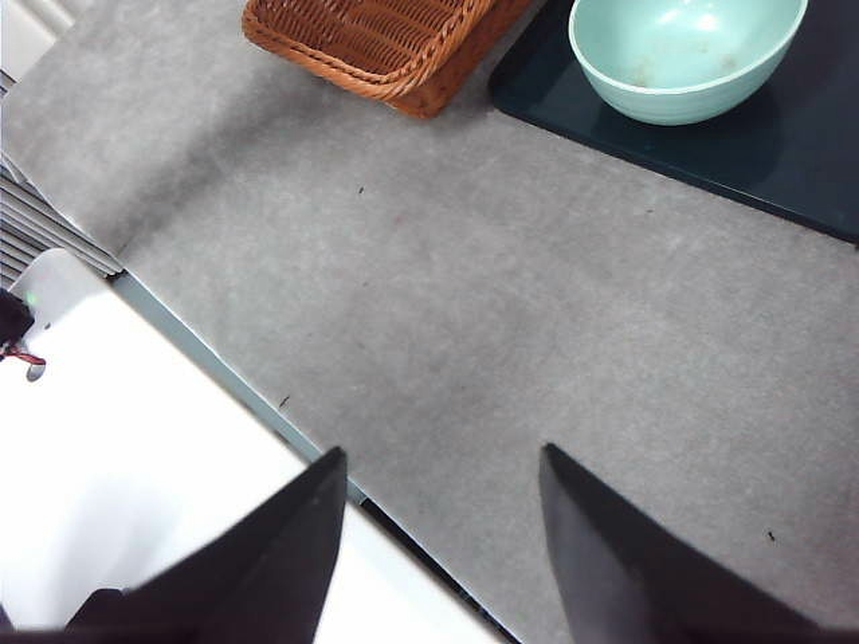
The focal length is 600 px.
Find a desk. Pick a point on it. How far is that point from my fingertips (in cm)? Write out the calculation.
Where the fingertips would meet: at (445, 465), depth ≈ 12.3 cm
Desk: at (470, 295), depth ≈ 36.8 cm
Ahead = object depth - fingertip depth = 36.8 - 12.3 = 24.5 cm
Right of the fingertips ≈ 1.7 cm
Down from the fingertips ≈ -4.5 cm
Straight-line distance = sqrt(ahead^2 + right^2 + down^2) = sqrt(24.5^2 + 1.7^2 + (-4.5)^2) = 25.0 cm
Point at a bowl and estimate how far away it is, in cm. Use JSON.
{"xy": [685, 55], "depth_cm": 37.8}
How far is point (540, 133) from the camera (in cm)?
40.1
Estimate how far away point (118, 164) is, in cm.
54.5
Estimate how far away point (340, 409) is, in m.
0.37
